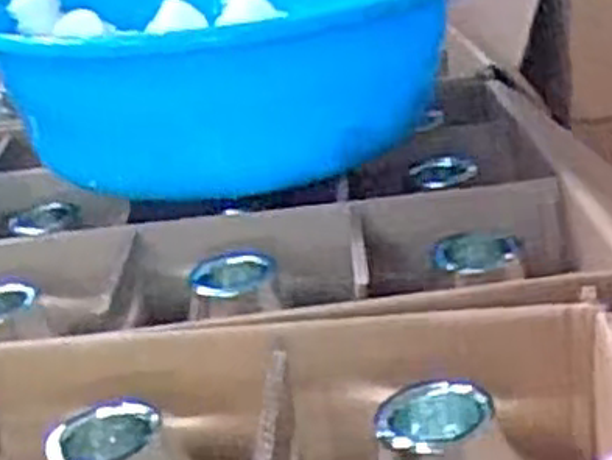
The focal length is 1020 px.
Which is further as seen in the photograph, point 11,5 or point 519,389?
point 11,5

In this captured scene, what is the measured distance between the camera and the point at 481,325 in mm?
511

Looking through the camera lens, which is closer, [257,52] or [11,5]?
[257,52]

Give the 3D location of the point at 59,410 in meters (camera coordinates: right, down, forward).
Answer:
(-0.128, 0.094, 0.534)

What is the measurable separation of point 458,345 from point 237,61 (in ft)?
0.713

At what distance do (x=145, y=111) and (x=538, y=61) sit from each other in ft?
2.772

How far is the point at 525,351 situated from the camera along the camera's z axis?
0.515m

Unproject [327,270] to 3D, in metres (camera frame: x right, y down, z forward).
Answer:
(0.015, 0.027, 0.684)

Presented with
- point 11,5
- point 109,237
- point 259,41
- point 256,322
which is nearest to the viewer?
point 256,322

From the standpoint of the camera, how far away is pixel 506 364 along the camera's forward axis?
1.701 feet

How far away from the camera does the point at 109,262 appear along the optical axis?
0.671 m

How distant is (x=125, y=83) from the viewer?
2.031ft

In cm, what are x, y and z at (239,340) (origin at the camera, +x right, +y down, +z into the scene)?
(-3.4, 5.6, 51.6)

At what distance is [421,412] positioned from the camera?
463mm

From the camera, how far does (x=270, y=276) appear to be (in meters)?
0.608

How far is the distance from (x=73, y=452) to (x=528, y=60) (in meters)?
1.039

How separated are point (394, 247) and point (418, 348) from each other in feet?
0.571

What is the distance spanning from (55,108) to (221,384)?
0.233m

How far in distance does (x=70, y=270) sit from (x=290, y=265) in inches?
5.68

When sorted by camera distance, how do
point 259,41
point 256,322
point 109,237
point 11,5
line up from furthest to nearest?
point 11,5
point 109,237
point 259,41
point 256,322

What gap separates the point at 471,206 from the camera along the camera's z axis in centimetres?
68.1

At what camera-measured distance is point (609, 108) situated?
1355mm
